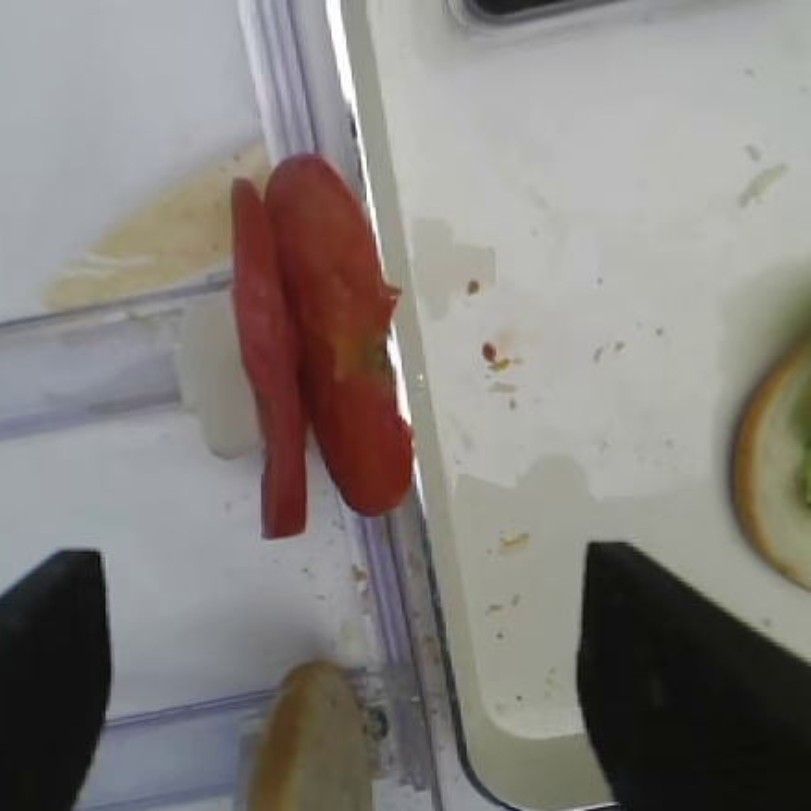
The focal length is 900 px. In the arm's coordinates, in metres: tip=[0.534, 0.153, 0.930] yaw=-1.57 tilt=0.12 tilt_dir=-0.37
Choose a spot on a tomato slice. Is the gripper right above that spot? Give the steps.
Tomato slice: at (269, 341)
Spot straight below the gripper: (320, 404)
Error right in the image ≈ -0.012 m
Error up in the image ≈ 0.017 m
Image right, in the arm's axes = (cos(yaw), sin(yaw)) = (cos(-1.57), sin(-1.57)) = (0.001, -1.000)
Image up, in the arm's axes = (-sin(yaw), cos(yaw)) = (1.000, 0.001)
Move = error right × image right + error up × image up = -0.012 × (0.001, -1.000) + 0.017 × (1.000, 0.001) = (0.017, 0.012) m
Target = tip + move = (0.534, 0.153) + (0.017, 0.012) = (0.551, 0.165) m
Length of the move = √(0.017² + 0.012²) = 0.021 m
Lined up (within 0.02 m)? 0.021 ≥ 0.02, so no
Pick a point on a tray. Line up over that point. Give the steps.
Tray: at (623, 199)
Spot straight below the gripper: (320, 404)
Error right in the image ≈ 0.085 m
Error up in the image ≈ 0.047 m
Image right, in the arm's axes = (cos(yaw), sin(yaw)) = (cos(-1.57), sin(-1.57)) = (0.001, -1.000)
Image up, in the arm's axes = (-sin(yaw), cos(yaw)) = (1.000, 0.001)
Move = error right × image right + error up × image up = 0.085 × (0.001, -1.000) + 0.047 × (1.000, 0.001) = (0.047, -0.085) m
Target = tip + move = (0.534, 0.153) + (0.047, -0.085) = (0.581, 0.068) m
Length of the move = √(0.047² + (-0.085)²) = 0.097 m
Lined up already (within 0.02 m)? 0.097 ≥ 0.02, so no
